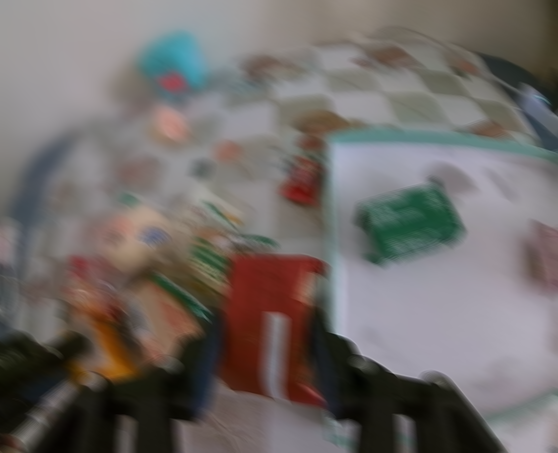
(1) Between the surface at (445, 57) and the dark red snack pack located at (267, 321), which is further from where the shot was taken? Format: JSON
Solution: {"value": "surface at (445, 57)"}
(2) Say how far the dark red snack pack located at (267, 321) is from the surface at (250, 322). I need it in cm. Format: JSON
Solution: {"value_cm": 0.7}
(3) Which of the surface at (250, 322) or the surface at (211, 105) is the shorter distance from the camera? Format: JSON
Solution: {"value": "surface at (250, 322)"}
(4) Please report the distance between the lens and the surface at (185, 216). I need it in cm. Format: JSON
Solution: {"value_cm": 21.9}
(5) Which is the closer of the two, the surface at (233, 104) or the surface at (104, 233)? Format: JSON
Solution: {"value": "surface at (104, 233)"}
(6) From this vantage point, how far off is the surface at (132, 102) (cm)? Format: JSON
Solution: {"value_cm": 39.5}
